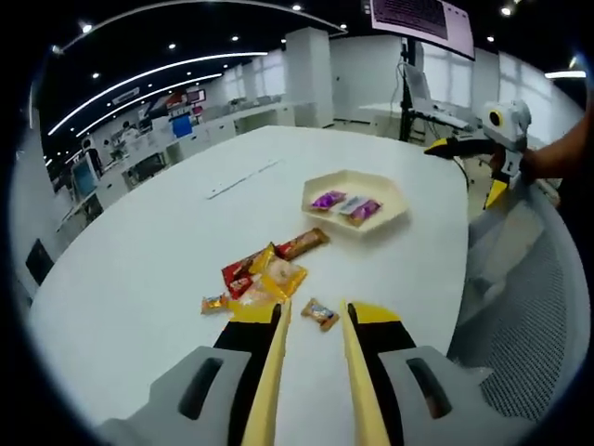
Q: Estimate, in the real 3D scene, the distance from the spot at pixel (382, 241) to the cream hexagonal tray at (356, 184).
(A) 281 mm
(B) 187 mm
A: (B) 187 mm
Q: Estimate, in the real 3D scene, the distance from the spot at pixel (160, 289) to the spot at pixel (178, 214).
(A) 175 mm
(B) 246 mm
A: (B) 246 mm
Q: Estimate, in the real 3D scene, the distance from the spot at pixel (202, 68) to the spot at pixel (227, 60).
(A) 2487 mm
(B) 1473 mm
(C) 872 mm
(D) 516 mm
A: (C) 872 mm
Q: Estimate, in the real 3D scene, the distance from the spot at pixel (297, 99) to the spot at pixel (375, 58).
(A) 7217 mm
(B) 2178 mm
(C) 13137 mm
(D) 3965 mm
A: (B) 2178 mm
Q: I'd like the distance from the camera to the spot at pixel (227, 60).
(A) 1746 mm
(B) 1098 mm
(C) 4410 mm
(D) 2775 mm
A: (C) 4410 mm
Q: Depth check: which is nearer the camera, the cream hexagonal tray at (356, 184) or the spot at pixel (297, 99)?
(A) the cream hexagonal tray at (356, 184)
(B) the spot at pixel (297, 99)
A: (A) the cream hexagonal tray at (356, 184)
